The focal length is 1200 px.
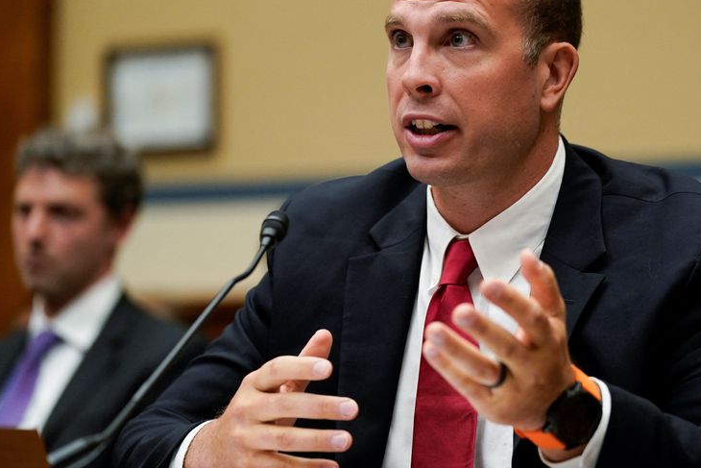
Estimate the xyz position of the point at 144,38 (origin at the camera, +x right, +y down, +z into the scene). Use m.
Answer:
(-0.87, -0.83, 5.13)

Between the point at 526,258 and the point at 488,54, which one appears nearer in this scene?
the point at 526,258

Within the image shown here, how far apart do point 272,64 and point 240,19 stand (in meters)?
0.25

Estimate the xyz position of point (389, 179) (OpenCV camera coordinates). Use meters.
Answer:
(0.07, -0.10, 2.26)

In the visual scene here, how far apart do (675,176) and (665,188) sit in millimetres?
48

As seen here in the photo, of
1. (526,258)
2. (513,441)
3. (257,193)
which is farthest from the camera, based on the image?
(257,193)

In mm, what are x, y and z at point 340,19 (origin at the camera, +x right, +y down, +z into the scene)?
(-40, -853, 4776)

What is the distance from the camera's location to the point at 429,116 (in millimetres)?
1950

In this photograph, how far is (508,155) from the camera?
6.54 ft

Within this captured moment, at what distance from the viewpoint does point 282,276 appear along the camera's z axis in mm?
2127

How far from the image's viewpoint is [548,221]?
2.04 metres

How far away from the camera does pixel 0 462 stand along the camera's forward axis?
1642 millimetres

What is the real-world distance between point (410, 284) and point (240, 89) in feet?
9.97

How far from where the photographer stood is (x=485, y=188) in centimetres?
202

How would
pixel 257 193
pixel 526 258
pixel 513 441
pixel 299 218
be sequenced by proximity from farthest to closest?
pixel 257 193 > pixel 299 218 > pixel 513 441 > pixel 526 258

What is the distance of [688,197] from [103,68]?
3682 mm

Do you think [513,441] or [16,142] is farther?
[16,142]

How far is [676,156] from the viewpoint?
408 cm

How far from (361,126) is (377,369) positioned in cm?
281

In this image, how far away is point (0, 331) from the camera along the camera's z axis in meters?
5.33

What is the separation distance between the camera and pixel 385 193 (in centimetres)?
223

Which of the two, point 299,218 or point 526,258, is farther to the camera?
point 299,218

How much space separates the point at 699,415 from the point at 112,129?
12.3 ft
